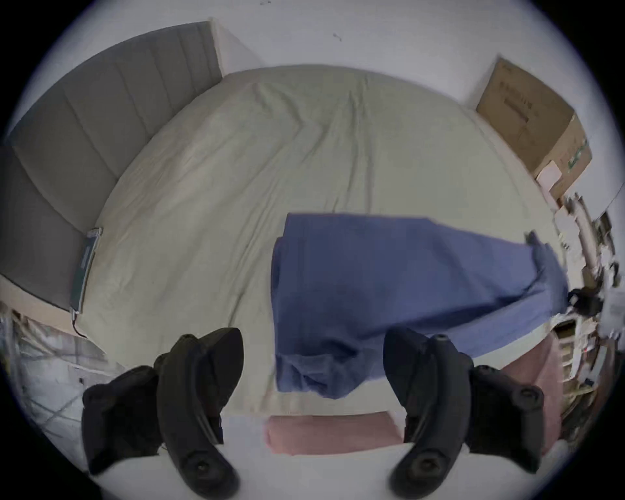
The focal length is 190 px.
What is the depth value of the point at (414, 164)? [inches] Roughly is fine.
Approximately 10 inches
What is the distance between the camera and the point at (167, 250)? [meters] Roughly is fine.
Approximately 0.18 meters
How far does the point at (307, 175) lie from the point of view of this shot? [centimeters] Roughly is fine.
Approximately 23 centimeters
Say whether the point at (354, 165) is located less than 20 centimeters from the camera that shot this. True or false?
False
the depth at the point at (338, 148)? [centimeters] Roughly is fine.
Approximately 26 centimeters
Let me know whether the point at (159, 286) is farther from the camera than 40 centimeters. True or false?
False
